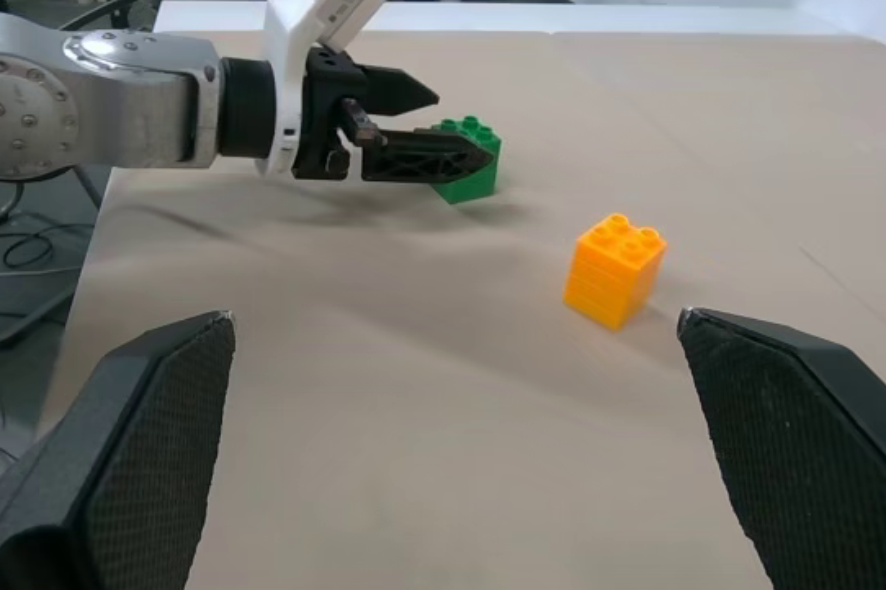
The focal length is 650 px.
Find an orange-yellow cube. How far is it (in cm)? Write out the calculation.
Location: (612, 268)
Endpoints: (590, 319), (632, 225)
Span in the image = sqrt((632 - 590)^2 + (319 - 225)^2) = 103 px
Real span: about 4.8 cm
Depth = focal length * real span / span in the image = 650 * 4.8 / 103 = 30.3 cm
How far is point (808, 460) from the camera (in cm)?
7.1
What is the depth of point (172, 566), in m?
0.073
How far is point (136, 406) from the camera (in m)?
0.067
